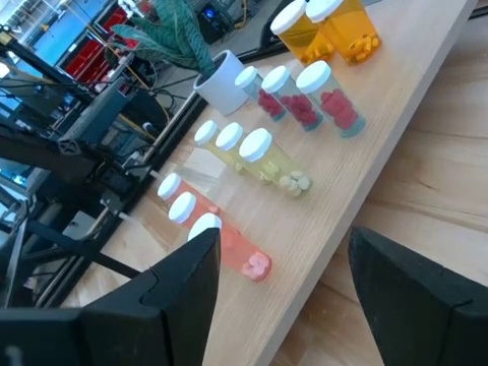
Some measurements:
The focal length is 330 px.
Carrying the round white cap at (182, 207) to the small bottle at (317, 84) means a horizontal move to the right in the frame.
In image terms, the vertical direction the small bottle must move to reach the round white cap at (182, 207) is down.
